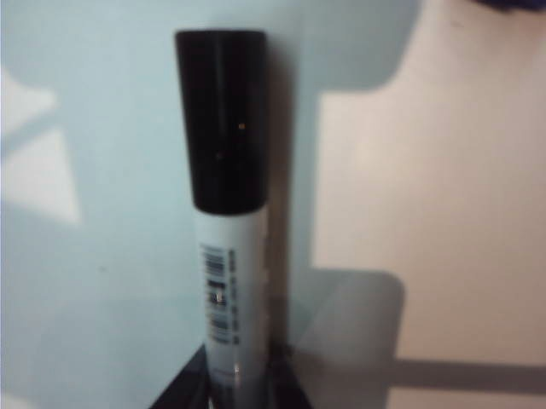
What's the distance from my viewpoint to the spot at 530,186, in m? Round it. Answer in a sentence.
Relative to the camera, the spot at 530,186 sits at a depth of 0.08m.

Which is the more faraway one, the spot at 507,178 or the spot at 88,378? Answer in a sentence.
When the spot at 507,178 and the spot at 88,378 are compared by camera distance, the farther is the spot at 88,378.

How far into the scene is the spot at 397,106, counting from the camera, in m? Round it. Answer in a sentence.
Relative to the camera, the spot at 397,106 sits at a depth of 0.07m.

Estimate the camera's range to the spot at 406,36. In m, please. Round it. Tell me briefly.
The spot at 406,36 lies at roughly 0.07m from the camera.

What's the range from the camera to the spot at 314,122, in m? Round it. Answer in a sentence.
The camera sees the spot at 314,122 at a depth of 0.07m.

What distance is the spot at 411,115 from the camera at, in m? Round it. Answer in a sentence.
In camera coordinates, the spot at 411,115 has a depth of 0.07m.

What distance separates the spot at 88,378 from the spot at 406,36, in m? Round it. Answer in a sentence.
The segment joining the spot at 88,378 and the spot at 406,36 has a length of 0.12m.

